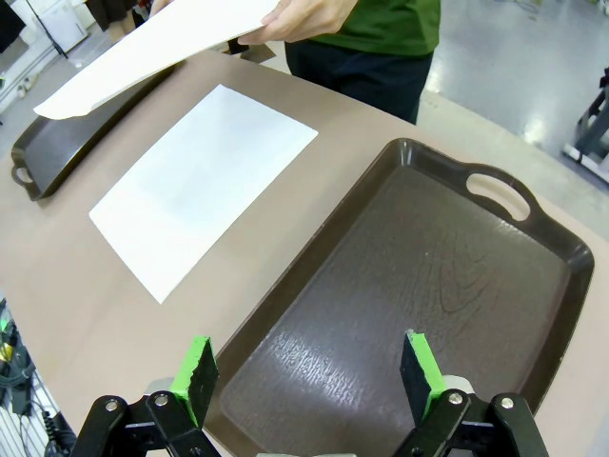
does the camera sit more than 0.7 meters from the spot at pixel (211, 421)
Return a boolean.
false
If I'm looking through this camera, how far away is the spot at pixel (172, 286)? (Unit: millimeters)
382 millimeters
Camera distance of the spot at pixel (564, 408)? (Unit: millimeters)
256 millimeters
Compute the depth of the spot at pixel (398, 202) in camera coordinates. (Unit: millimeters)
379 millimeters
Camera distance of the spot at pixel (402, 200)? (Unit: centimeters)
37.9 centimeters
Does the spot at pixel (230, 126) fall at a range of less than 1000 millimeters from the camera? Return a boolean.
true
